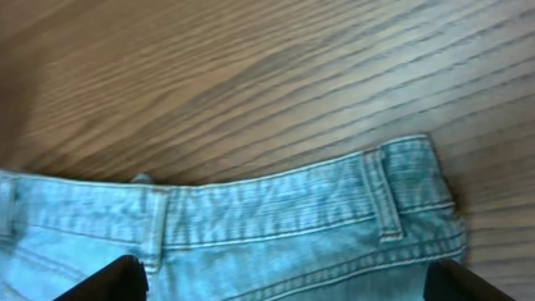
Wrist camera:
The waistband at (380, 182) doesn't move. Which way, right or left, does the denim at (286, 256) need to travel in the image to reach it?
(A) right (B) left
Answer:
(A)
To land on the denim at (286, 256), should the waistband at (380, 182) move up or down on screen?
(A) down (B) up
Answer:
(A)
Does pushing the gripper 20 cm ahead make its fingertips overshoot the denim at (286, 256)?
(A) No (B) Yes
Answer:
(B)
